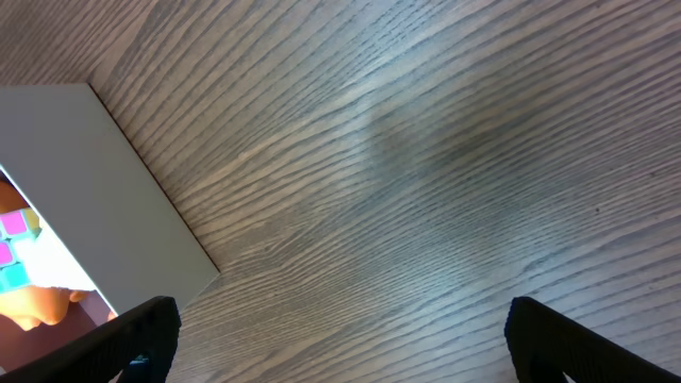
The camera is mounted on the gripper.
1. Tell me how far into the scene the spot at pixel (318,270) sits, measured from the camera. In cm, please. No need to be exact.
28
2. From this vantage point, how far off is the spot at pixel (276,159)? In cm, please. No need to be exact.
25
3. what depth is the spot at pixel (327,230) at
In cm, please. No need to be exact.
26
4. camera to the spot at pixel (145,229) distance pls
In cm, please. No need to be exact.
26
